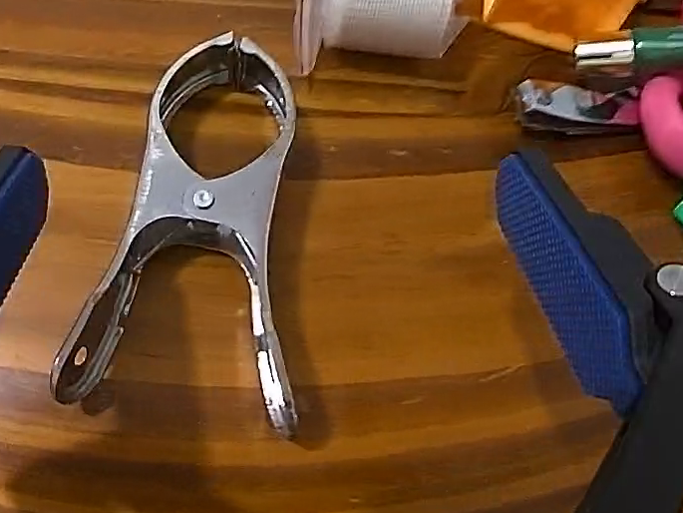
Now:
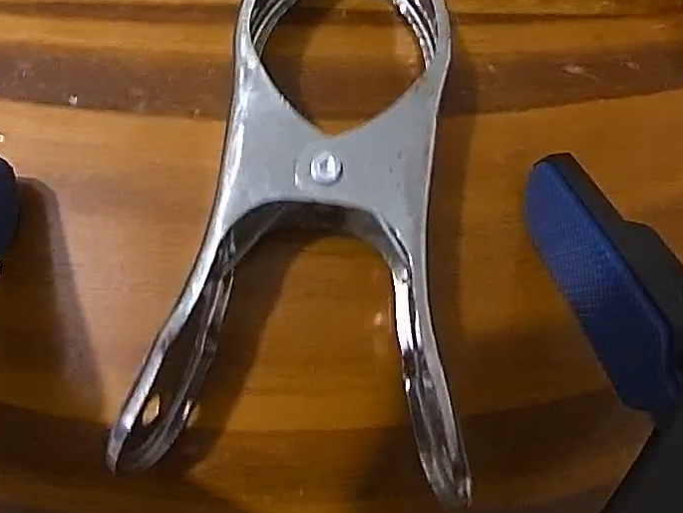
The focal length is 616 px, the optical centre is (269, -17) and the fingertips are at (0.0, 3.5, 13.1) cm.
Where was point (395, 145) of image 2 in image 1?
[250, 188]
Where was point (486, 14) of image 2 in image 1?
[332, 110]
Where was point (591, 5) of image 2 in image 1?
[419, 107]
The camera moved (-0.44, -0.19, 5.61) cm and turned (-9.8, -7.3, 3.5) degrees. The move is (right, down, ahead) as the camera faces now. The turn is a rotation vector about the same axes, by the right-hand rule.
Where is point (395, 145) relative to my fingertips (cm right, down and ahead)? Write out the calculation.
In image 1: (250, 188)
Lens distortion: small
With the camera's turn undone = (250, 188) rotated by (9.8, 7.3, -3.5) degrees = (337, 75)
Shift in y = 75 − 145 = -70 px
Pixels from centre = 75 − (-17) = 92 px
Depth = (focal length × move down − pixels from centre × move ahead) / shift = (616 × (-0.19) − 92 × 5.61) / (-70) = (-117.04 − 516.12) / (-70) = -633.16 / (-70) = 9.0 cm
Right of the camera = (x − centre x) × depth / focal length = (395 − 269) × 9.0 / 616 = 1.8 cm
Down from the camera = (y − centre y) × depth / focal length = (145 − (-17)) × 9.0 / 616 = 2.4 cm
From the fingertips = (right, down, depth) − fingertips = (1.8, 2.4, 9.0) − (0.0, 3.5, 13.1) = (1.8, -1.1, -4.1) cm
Between the fingers? no
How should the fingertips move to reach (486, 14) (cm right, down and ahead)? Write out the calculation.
In image 1: (332, 110)
Lens distortion: too large to triangulate
Depth ≈ 14.0 cm
Right of the camera ≈ 5.1 cm
Down from the camera ≈ 0.7 cm
From the fingertips = (right, down, depth) − fingertips = (5.1, 0.7, 14.0) − (0.0, 3.5, 13.1) = (5.1, -2.8, 0.9) cm
Between the fingers? no
